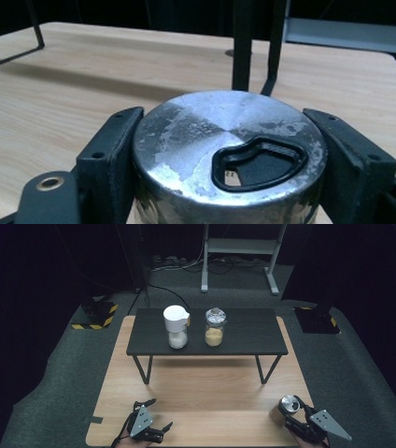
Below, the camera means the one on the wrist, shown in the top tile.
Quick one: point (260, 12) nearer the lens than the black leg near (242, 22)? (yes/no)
no
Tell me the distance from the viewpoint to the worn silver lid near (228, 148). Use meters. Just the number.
0.077
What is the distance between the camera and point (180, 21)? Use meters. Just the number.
1.760
